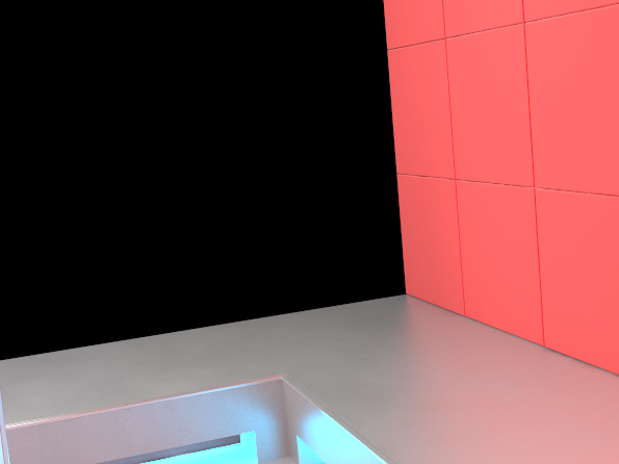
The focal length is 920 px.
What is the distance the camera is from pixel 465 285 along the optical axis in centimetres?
333

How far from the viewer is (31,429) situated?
2585 mm

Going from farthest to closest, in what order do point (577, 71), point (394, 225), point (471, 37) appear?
point (394, 225) > point (471, 37) > point (577, 71)

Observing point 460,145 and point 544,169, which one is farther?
point 460,145

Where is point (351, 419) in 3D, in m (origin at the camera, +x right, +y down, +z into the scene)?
(0.11, 0.48, 2.40)

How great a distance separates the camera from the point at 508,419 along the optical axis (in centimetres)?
230

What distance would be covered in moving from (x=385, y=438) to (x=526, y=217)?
0.98 m

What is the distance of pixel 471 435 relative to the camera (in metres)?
2.22

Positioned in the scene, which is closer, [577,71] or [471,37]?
[577,71]

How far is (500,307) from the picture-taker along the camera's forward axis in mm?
3114

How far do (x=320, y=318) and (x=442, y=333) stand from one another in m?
0.55

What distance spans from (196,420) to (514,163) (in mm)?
1260

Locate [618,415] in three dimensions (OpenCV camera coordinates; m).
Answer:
(0.75, 0.44, 2.27)

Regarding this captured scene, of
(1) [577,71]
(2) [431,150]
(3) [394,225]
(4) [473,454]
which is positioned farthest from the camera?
(3) [394,225]

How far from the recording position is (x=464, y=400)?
2474mm

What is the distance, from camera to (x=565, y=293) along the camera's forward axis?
2749 millimetres

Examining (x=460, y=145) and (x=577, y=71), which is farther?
(x=460, y=145)

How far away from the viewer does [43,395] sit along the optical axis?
2837mm

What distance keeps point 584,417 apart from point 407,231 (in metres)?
1.56

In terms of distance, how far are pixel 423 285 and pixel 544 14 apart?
133 centimetres

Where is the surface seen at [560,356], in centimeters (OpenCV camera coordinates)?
(75, 37, 279)

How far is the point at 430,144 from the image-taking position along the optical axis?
3.44 m

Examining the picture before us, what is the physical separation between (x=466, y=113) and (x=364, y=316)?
34.1 inches
